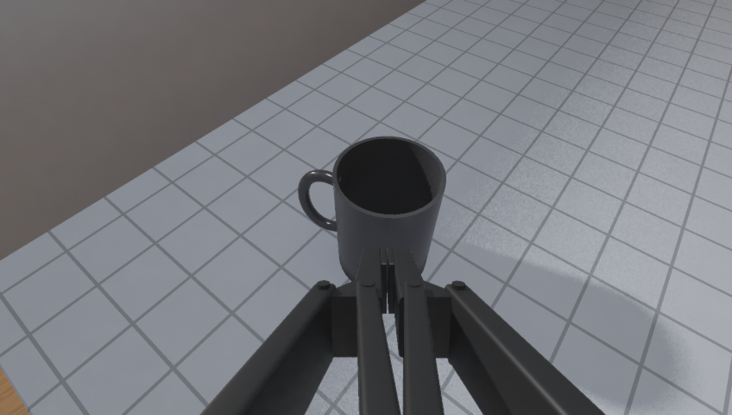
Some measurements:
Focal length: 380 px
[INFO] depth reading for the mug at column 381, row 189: 0.352 metres
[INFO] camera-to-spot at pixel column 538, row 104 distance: 0.521 metres
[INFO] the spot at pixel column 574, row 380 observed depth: 0.293 metres
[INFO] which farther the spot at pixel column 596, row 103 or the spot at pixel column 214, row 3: the spot at pixel column 214, row 3
